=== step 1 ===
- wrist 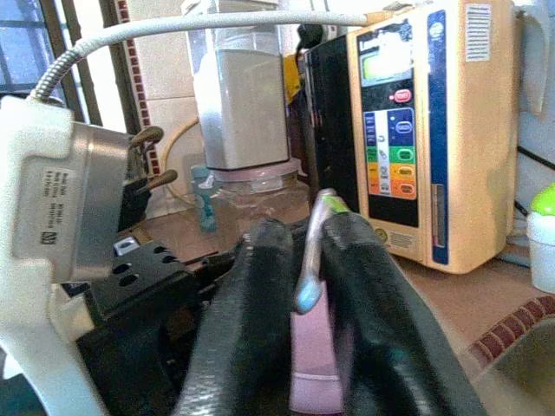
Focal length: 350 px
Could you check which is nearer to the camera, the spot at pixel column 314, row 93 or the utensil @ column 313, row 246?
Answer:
utensil @ column 313, row 246
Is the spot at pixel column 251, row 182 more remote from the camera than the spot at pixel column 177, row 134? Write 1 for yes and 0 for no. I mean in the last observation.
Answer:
0
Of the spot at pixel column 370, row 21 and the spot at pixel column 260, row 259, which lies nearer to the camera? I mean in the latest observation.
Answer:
spot at pixel column 260, row 259
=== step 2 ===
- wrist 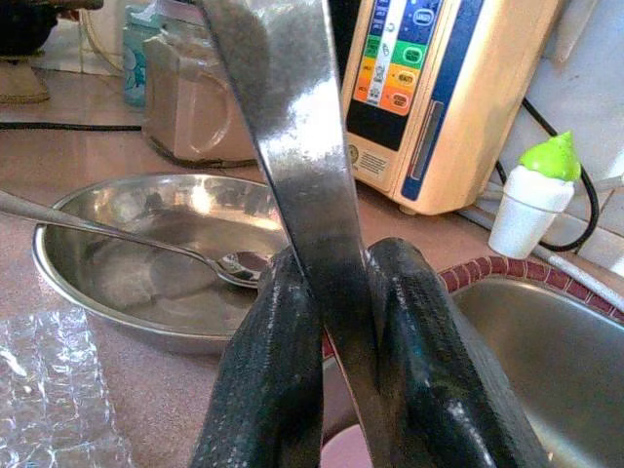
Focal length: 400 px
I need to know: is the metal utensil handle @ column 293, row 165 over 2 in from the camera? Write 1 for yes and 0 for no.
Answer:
1
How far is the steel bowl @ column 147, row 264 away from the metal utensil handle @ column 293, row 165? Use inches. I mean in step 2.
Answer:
7.9
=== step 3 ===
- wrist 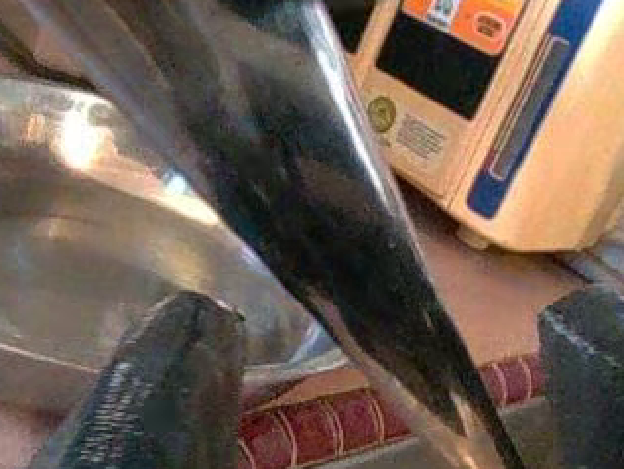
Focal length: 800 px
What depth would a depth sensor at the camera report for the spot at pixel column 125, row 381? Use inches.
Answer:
3.0
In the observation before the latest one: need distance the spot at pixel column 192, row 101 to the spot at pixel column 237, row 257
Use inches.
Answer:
7.3
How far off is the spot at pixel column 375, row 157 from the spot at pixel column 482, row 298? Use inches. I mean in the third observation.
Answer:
12.1
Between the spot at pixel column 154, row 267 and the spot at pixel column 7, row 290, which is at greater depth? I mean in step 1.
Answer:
spot at pixel column 154, row 267
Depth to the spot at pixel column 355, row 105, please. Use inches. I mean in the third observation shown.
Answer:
2.9
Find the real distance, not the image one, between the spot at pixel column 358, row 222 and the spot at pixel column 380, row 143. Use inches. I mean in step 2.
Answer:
12.6
